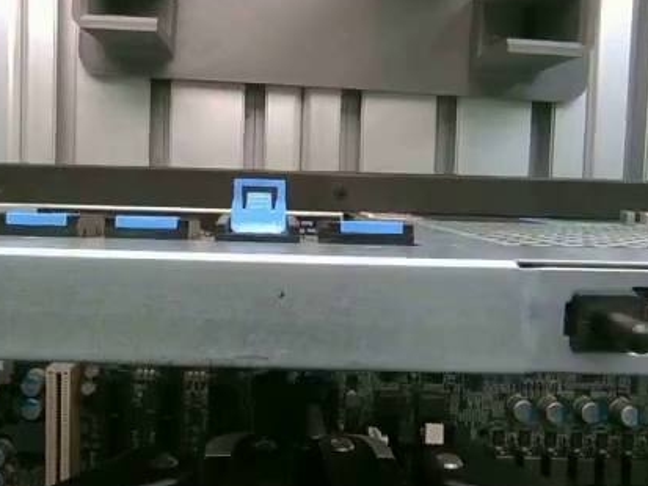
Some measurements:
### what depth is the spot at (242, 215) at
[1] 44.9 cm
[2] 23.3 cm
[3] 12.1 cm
3

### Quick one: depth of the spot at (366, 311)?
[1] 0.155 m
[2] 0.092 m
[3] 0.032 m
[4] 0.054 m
2

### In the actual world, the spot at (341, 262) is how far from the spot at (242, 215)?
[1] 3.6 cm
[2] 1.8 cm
1

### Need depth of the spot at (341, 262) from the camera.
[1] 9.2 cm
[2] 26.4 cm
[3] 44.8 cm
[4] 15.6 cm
1

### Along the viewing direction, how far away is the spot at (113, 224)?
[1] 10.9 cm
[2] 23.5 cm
1

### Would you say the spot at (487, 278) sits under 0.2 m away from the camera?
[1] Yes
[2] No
1

